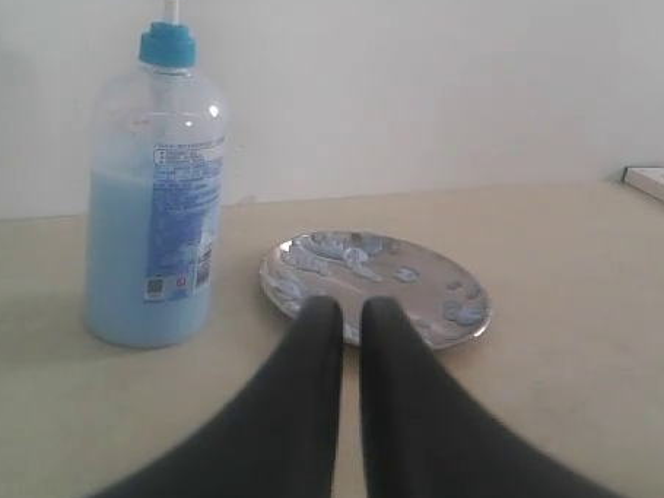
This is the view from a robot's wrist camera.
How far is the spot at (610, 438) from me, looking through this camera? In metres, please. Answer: The z-distance from the camera to the spot at (610, 438) is 0.520m.
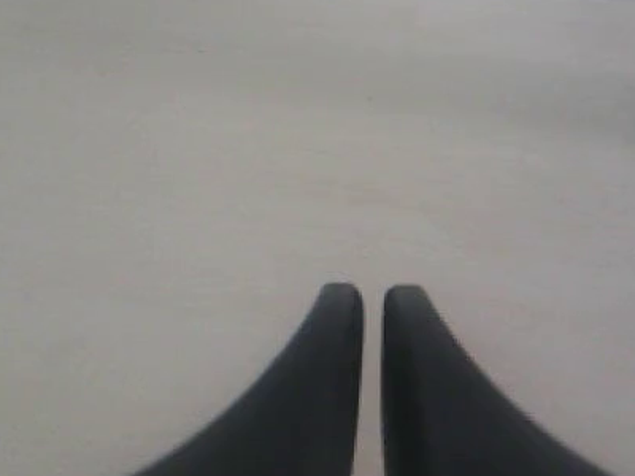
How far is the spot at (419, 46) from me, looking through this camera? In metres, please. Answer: The z-distance from the camera to the spot at (419, 46) is 0.591m.
